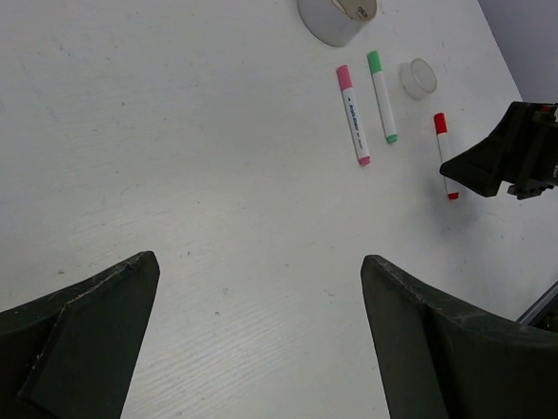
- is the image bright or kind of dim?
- It's fairly dim, with soft grey light over the table.
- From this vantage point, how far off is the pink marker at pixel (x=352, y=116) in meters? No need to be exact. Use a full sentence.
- The pink marker at pixel (x=352, y=116) appears at a camera distance of 0.44 meters.
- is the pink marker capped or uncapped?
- The pink marker has its cap on.
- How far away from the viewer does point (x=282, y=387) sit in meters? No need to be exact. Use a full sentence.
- Measured from the camera, point (x=282, y=387) is 0.32 meters away.
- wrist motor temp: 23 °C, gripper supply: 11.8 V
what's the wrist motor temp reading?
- The wrist motor temp reads 23 °C.
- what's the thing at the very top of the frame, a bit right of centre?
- It's a roll of tape, only partly in view.
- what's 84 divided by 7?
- 84 divided by 7 is 12.
